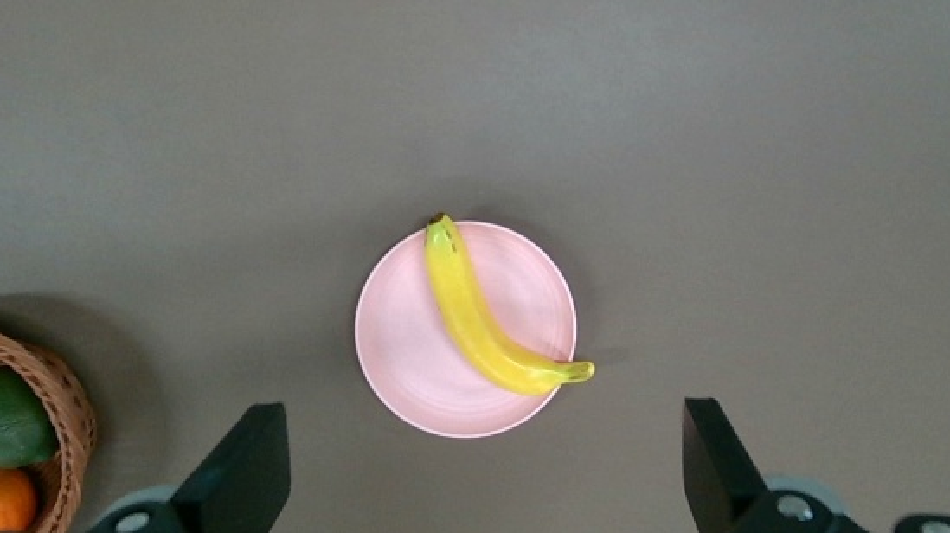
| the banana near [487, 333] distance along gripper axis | 40 cm. |
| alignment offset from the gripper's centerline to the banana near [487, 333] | Left: 2 cm, then down: 13 cm. |
